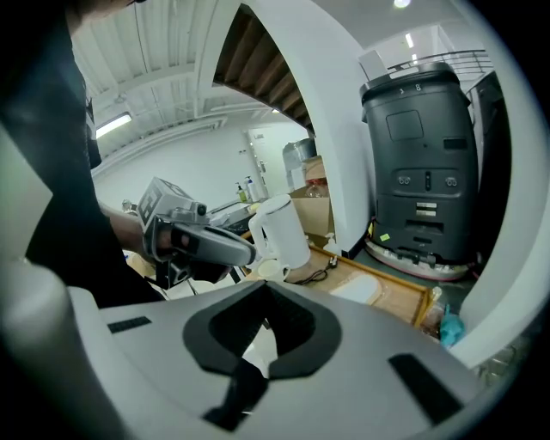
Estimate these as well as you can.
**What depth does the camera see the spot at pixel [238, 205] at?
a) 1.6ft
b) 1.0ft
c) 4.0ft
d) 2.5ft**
c

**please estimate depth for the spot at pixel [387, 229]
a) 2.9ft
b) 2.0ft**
b

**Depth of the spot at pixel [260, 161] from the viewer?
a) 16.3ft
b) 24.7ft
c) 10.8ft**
c

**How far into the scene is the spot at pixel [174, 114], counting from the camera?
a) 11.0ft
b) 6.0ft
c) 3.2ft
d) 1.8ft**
b

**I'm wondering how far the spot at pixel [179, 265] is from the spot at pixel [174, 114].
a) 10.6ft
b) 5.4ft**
a

